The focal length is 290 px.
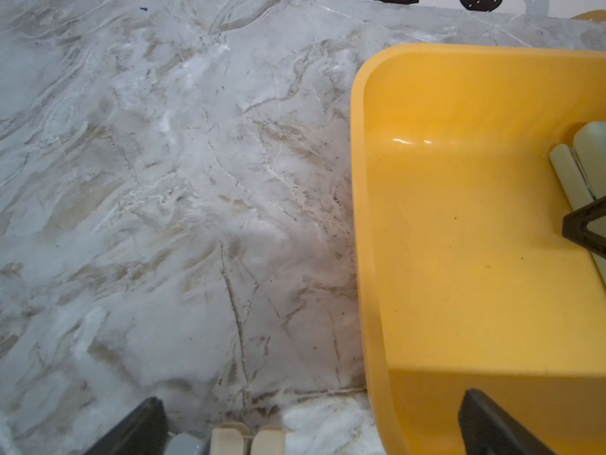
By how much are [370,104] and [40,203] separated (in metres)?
0.250

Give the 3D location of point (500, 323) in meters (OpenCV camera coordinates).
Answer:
(0.129, 0.059, 0.186)

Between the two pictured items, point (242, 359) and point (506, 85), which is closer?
point (242, 359)

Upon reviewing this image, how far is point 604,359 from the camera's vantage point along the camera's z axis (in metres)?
0.179

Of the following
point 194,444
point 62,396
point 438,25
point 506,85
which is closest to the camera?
point 194,444

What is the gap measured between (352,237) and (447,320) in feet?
0.267

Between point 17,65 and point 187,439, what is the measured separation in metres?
0.338

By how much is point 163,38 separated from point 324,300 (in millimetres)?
285

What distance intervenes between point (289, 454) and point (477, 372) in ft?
0.397

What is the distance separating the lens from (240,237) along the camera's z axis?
0.702 feet

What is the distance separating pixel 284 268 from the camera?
205 millimetres

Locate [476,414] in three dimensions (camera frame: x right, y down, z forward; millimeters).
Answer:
(50, 50, 80)

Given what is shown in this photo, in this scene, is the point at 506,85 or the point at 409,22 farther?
the point at 409,22

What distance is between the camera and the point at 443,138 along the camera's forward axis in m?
0.237

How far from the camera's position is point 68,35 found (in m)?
0.296

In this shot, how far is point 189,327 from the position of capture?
0.187 metres

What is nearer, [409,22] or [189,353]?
[189,353]

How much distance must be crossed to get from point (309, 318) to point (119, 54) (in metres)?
0.290

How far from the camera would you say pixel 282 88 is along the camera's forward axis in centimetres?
27.7

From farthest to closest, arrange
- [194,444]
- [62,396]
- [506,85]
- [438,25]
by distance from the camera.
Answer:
[438,25] → [506,85] → [62,396] → [194,444]

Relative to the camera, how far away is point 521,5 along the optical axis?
34.9 centimetres

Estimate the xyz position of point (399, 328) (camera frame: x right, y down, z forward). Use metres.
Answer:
(0.062, 0.061, 0.183)

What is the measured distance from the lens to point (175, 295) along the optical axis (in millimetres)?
195
